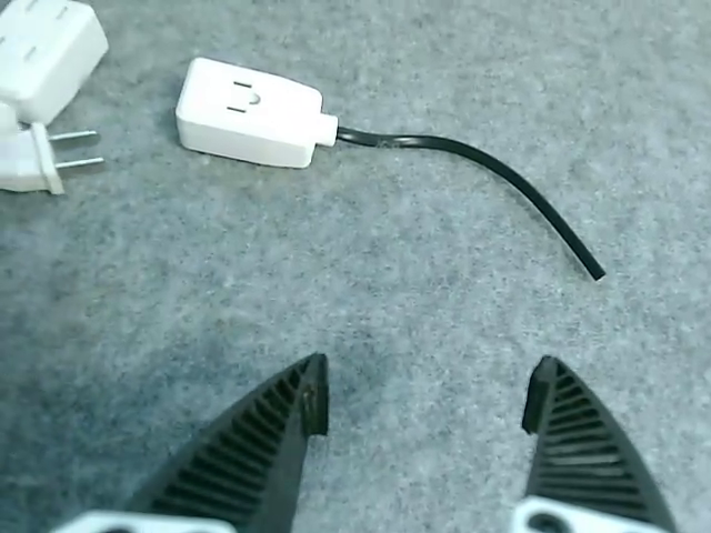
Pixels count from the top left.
Query: How far off is pixel (x=241, y=33) from whoever took this picture in centimeters?
Result: 23.1
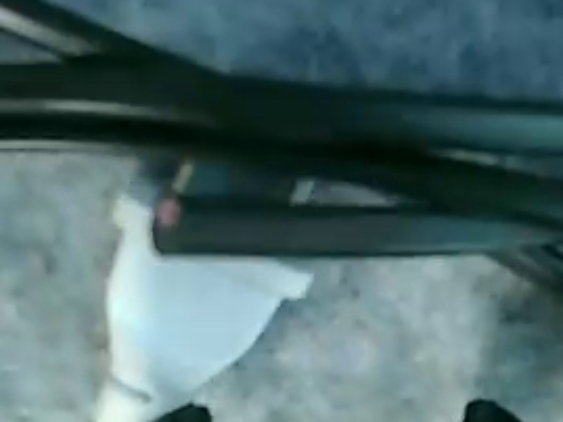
Query: How far off is pixel (x=467, y=189) from whoever took this picture in centimeters?
Result: 10.3
